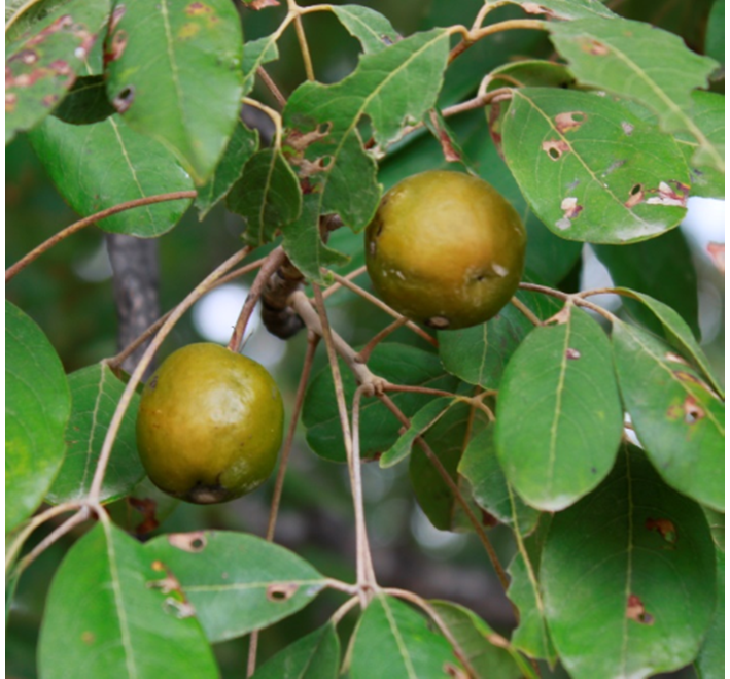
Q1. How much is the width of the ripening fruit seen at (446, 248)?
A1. ~3.7 cm.

